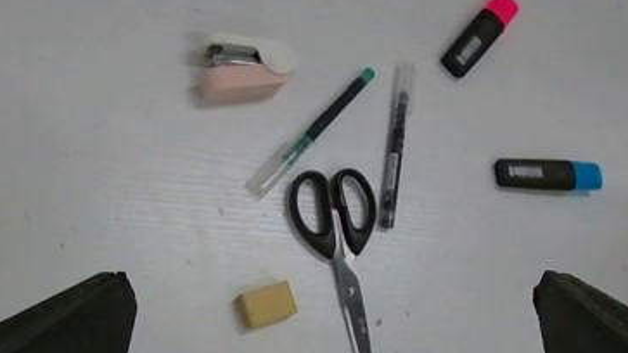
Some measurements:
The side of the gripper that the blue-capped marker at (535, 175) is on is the right.
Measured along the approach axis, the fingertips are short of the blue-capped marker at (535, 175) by 0.289 m.
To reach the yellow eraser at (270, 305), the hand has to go left.
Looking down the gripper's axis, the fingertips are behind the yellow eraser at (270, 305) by 0.139 m.
